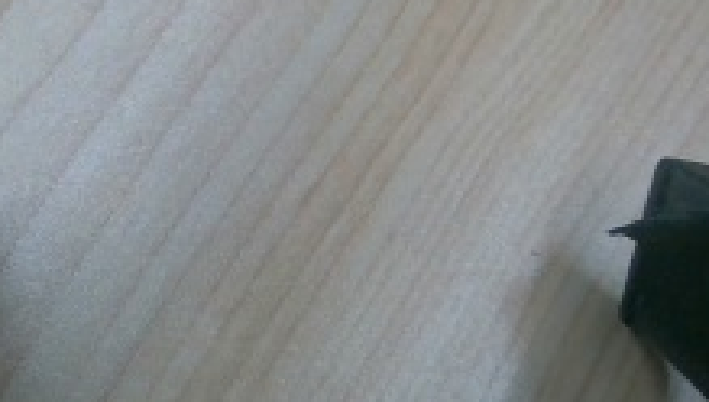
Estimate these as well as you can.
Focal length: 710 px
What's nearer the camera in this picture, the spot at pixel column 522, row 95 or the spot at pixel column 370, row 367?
the spot at pixel column 370, row 367
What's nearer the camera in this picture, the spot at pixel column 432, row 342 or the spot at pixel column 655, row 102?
the spot at pixel column 432, row 342
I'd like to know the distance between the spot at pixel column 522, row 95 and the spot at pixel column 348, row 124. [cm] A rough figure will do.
roughly 3 cm
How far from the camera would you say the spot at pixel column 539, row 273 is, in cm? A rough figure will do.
roughly 10 cm
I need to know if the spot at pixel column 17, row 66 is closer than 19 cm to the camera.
yep
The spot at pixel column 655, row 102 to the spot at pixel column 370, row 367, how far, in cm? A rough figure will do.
roughly 6 cm
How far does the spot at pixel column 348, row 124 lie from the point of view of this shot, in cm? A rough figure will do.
roughly 11 cm
